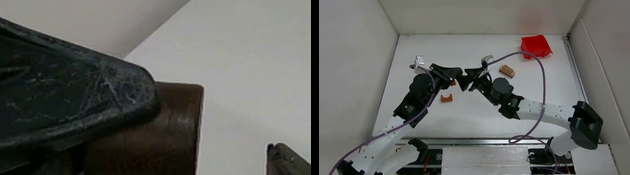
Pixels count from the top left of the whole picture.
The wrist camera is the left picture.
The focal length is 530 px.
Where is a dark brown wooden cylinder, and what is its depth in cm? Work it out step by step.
Pixel: (143, 140)
Opposite edges: (105, 136), (198, 145)
Span in pixels = √((198 − 105)² + (145 − 136)²) = 93 px
Physical span ≈ 2.4 cm
Distance = focal length × physical span / span in pixels = 530 × 2.4 / 93 = 13.7 cm
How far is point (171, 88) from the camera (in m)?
0.14
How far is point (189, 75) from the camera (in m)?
0.62
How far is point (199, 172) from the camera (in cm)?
51.2
